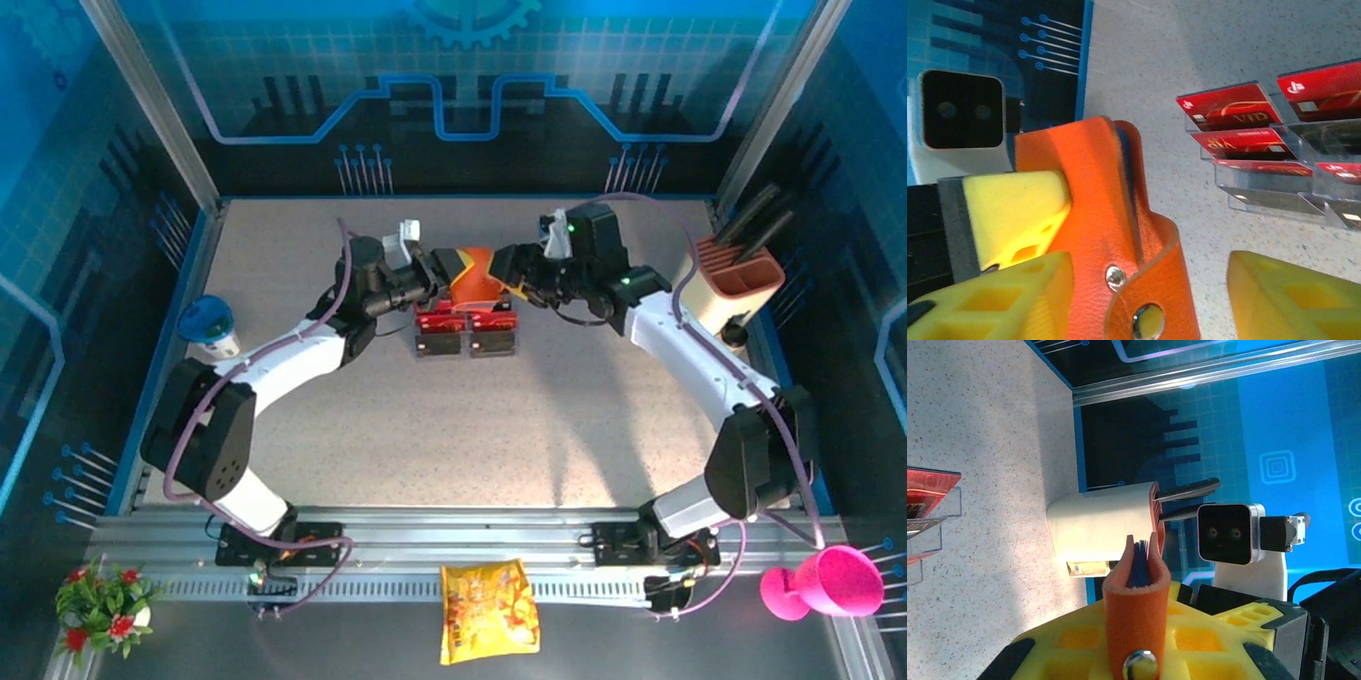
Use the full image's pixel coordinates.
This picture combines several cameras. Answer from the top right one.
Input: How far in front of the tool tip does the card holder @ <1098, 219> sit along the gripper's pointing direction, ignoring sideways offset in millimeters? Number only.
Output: 12
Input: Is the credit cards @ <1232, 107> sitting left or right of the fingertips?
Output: right
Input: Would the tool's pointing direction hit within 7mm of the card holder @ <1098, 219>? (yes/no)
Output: no
